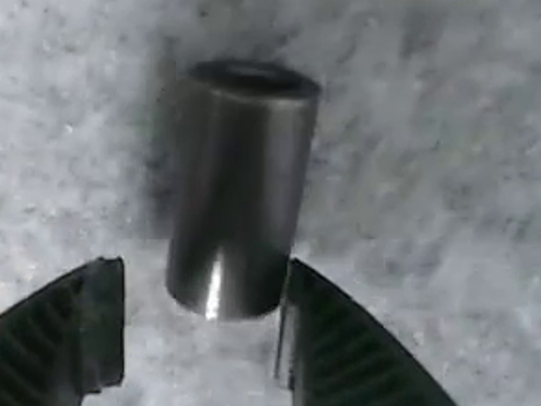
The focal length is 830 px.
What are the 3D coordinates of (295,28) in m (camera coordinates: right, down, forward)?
(0.004, -0.025, 0.121)

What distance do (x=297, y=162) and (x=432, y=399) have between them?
0.110ft

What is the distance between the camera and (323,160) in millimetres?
130

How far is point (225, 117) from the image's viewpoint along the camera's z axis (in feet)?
0.35

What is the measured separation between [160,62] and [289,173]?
0.090 ft

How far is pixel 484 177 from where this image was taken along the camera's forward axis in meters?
0.13

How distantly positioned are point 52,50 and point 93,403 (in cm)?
6.3

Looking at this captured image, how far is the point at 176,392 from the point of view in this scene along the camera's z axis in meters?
0.15

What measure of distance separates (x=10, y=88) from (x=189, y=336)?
2.02 inches

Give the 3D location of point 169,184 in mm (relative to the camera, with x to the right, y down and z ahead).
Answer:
(-16, -3, 130)

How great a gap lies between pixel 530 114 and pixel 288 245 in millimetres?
43

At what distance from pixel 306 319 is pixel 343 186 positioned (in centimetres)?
2.7

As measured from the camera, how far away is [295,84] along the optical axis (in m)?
0.12

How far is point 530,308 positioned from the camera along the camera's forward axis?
0.14m

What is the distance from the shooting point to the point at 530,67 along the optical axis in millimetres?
126

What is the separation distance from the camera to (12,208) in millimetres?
130

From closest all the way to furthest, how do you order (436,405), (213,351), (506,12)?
1. (436,405)
2. (506,12)
3. (213,351)

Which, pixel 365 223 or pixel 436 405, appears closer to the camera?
pixel 436 405

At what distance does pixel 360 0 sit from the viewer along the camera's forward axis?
0.12 metres

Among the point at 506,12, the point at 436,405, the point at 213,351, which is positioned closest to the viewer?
the point at 436,405

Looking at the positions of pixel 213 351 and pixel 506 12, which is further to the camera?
pixel 213 351

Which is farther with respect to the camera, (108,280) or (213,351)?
(213,351)

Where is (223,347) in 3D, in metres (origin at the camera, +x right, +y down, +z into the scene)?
(-0.008, 0.024, 0.143)
